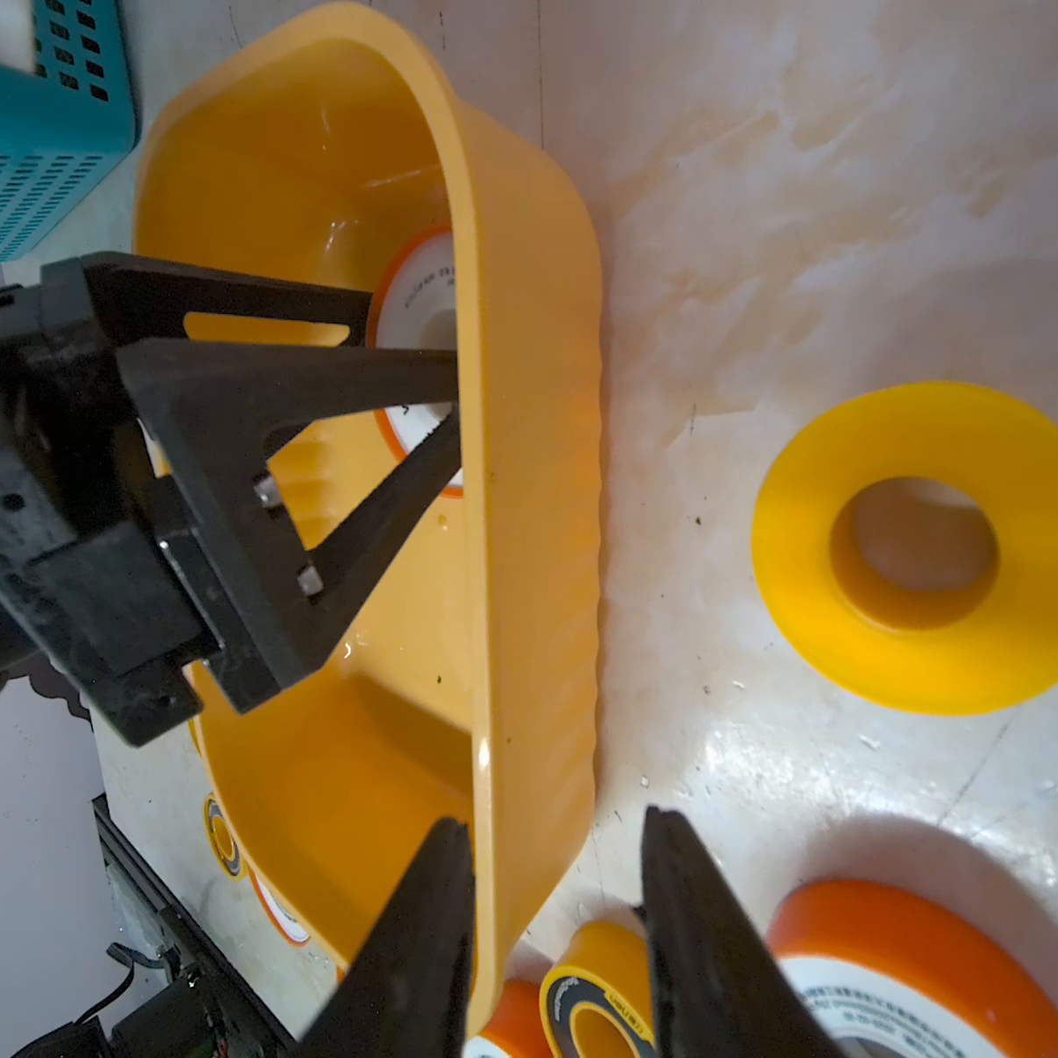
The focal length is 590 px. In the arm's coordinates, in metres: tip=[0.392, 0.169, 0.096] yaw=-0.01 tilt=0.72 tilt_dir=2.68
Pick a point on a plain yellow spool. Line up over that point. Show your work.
Plain yellow spool: pixel (961, 651)
Spot straight below the gripper: (754, 672)
Gap right in the picture ~ 0.046 m
Gap up in the picture ~ 0.024 m
Picture right, in the arm's axes = (cos(yaw), sin(yaw)) = (cos(-0.01), sin(-0.01)) = (1.000, -0.010)
Picture up, in the arm's axes = (-sin(yaw), cos(yaw)) = (0.010, 1.000)
Move = gap right * picture right + gap up * picture up = 0.046 * (1.000, -0.010) + 0.024 * (0.010, 1.000) = (0.046, 0.024) m
Target = tip + move = (0.392, 0.169) + (0.046, 0.024) = (0.438, 0.193) m
Distance to move = sqrt(0.046**2 + 0.024**2) = 0.052 m
Lined up before moving (within 0.02 m)? 0.052 >= 0.02, so no
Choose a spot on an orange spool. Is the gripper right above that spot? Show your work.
Orange spool: pixel (897, 975)
Spot straight below the gripper: (754, 672)
Gap right in the picture ~ 0.041 m
Gap up in the picture ~ -0.048 m
Picture right, in the arm's axes = (cos(yaw), sin(yaw)) = (cos(-0.01), sin(-0.01)) = (1.000, -0.010)
Picture up, in the arm's axes = (-sin(yaw), cos(yaw)) = (0.010, 1.000)
Move = gap right * picture right + gap up * picture up = 0.041 * (1.000, -0.010) + (-0.048) * (0.010, 1.000) = (0.041, -0.048) m
Target = tip + move = (0.392, 0.169) + (0.041, -0.048) = (0.433, 0.121) m
Distance to move = sqrt(0.041**2 + (-0.048)**2) = 0.063 m
Lined up (within 0.02 m)? 0.063 >= 0.02, so no
